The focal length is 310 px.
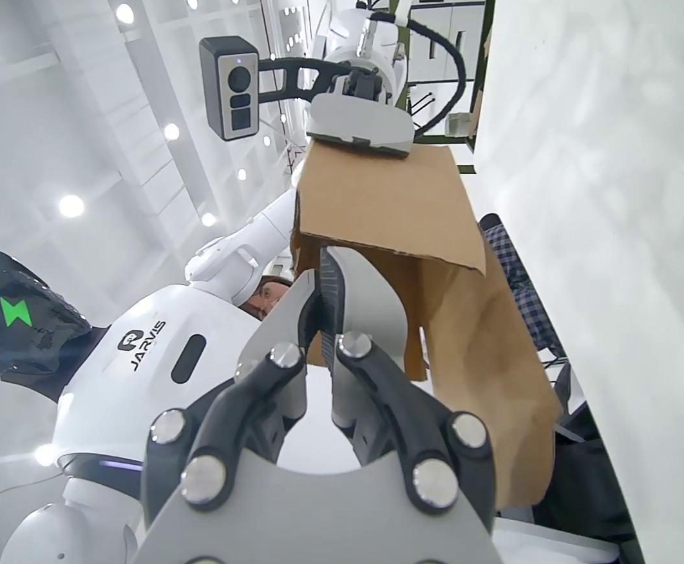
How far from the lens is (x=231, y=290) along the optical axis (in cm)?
58.1

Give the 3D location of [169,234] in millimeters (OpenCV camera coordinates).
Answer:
(-2625, -717, 4549)

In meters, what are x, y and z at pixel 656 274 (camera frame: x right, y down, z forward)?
(0.223, -0.005, 0.205)

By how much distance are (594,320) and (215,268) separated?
550 millimetres

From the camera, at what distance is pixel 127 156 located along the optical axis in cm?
391.8

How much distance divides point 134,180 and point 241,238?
463.6 cm

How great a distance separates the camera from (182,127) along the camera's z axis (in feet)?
14.55

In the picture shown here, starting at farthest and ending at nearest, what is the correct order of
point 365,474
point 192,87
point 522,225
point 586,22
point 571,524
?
point 192,87 → point 571,524 → point 522,225 → point 586,22 → point 365,474

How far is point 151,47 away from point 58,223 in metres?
2.70

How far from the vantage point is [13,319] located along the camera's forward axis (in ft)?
1.34

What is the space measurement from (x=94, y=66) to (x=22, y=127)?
1.16 meters

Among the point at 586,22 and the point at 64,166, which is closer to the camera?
the point at 586,22

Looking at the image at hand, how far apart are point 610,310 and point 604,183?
0.360 ft

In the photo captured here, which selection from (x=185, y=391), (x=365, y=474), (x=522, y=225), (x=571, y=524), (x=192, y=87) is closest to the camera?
(x=365, y=474)

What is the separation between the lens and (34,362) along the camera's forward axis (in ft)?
1.38

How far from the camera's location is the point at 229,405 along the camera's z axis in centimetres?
7.1

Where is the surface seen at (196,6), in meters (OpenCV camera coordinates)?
(-2.330, -4.388, 4.401)

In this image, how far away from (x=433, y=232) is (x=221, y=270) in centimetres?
50.9

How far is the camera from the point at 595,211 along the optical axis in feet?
0.88

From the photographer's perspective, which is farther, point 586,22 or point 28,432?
point 28,432

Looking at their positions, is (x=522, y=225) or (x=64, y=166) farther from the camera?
(x=64, y=166)

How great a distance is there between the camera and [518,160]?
41.5 cm

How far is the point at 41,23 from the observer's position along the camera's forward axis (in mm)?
2977
